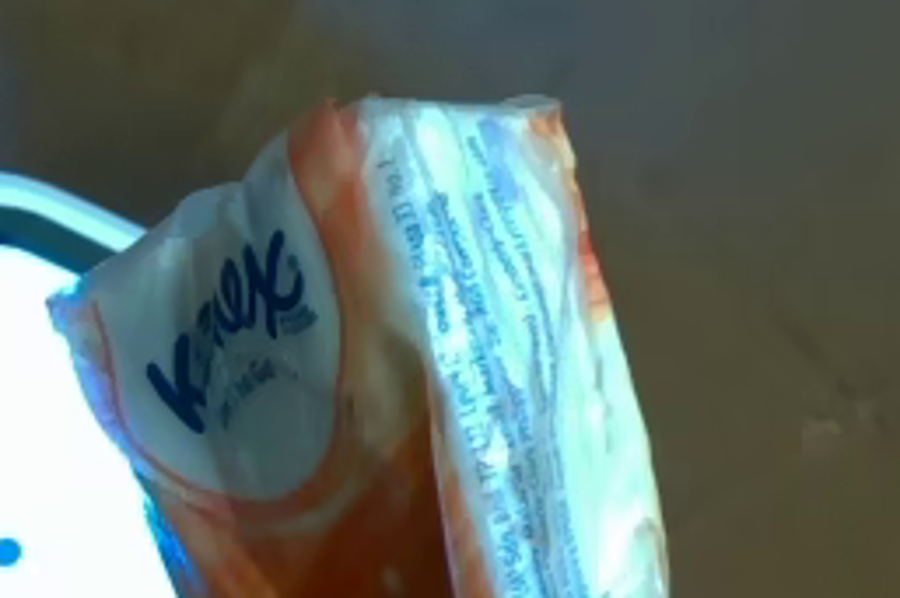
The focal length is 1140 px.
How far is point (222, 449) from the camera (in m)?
0.097
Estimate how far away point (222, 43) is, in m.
0.219
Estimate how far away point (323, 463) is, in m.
0.091
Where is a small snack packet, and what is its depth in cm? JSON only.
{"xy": [348, 354], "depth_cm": 8.7}
